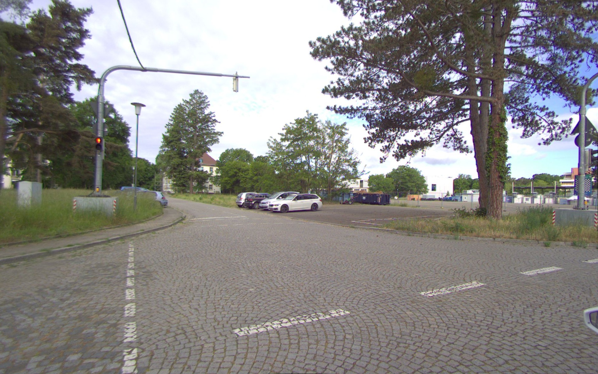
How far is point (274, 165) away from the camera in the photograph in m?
34.5

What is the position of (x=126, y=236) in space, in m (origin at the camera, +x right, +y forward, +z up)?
(-5.76, 10.11, -1.50)

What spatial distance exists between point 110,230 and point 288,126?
28.6m

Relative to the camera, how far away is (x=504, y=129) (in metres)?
14.9

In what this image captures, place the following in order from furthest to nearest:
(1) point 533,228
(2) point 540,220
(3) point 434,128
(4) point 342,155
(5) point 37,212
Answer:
(4) point 342,155
(3) point 434,128
(2) point 540,220
(1) point 533,228
(5) point 37,212

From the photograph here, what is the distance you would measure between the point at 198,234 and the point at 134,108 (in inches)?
323

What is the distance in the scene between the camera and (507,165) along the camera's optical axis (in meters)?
15.4

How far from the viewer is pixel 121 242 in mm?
8894

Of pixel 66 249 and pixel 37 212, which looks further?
pixel 37 212

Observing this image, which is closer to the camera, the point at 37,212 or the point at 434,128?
the point at 37,212

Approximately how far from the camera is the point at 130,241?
9071mm

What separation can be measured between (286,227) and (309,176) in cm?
2211

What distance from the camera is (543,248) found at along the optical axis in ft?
29.4

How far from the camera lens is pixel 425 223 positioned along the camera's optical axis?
12.8 metres

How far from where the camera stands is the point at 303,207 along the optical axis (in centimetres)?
2632

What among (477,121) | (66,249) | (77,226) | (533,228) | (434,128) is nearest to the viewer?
(66,249)

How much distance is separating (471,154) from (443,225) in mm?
6191

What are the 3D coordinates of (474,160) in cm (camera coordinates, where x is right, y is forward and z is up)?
(939, 1667, 151)

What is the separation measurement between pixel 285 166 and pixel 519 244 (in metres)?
26.7

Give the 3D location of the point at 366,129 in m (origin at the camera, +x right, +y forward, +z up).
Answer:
(4.32, 20.30, 3.78)

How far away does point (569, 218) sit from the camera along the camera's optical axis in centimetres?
1193

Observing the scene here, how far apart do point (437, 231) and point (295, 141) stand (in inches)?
976
